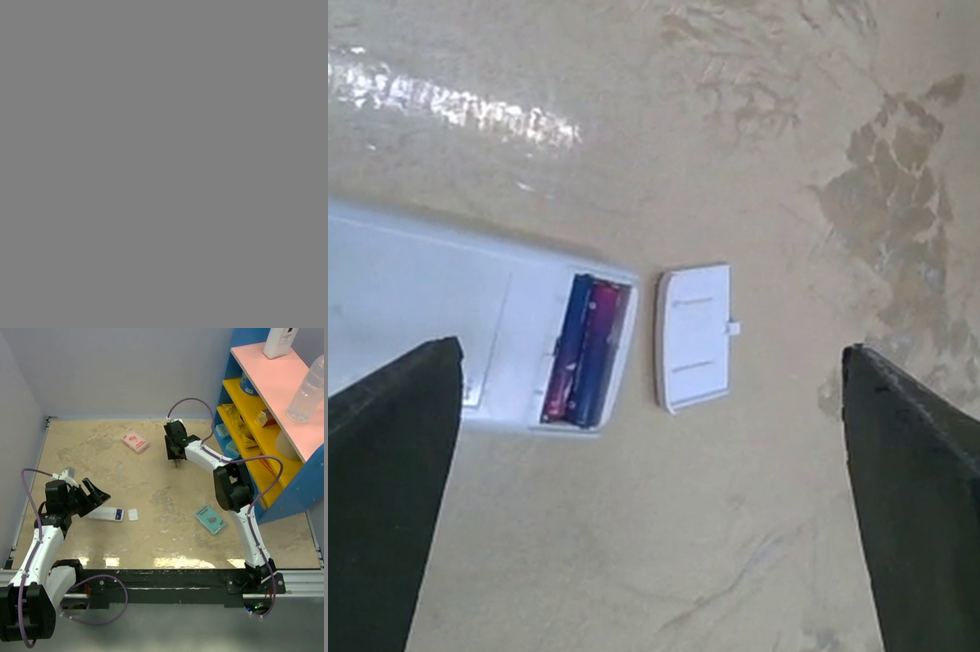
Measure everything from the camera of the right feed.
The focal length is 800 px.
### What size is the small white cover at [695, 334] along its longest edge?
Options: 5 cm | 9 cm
5 cm

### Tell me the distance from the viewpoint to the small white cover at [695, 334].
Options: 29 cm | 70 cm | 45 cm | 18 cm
29 cm

